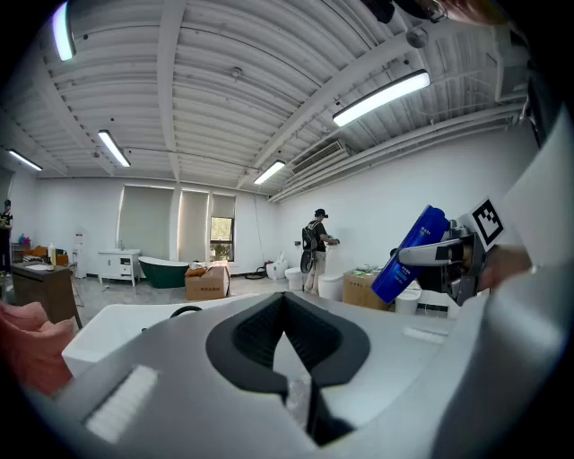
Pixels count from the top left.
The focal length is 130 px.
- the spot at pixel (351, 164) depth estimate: 2.4 m
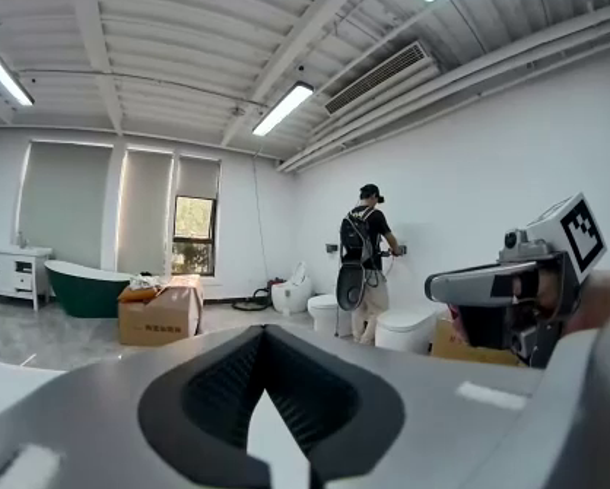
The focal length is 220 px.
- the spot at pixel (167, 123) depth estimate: 2.7 m
